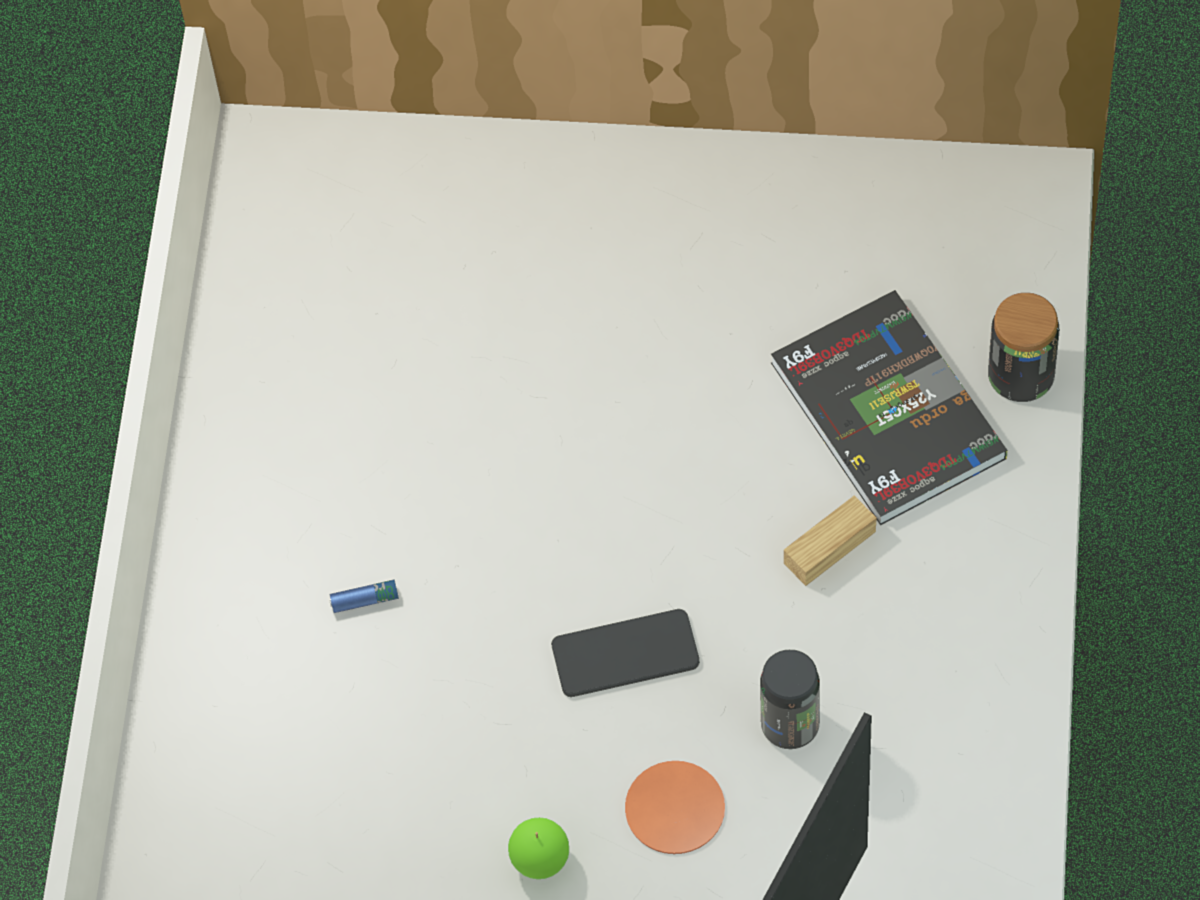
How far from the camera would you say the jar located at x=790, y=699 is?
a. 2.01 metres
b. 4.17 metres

b

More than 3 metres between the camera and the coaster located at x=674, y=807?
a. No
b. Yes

b

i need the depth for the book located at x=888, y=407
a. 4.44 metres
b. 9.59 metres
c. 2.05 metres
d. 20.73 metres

a

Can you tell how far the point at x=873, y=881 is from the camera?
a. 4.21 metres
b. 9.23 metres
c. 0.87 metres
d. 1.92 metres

a

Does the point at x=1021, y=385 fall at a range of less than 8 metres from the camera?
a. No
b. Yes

b

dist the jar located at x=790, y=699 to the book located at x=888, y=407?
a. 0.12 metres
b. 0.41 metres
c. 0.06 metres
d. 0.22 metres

b

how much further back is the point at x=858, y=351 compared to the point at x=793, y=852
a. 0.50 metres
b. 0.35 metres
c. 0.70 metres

c

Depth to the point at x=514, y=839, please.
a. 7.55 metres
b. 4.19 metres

b

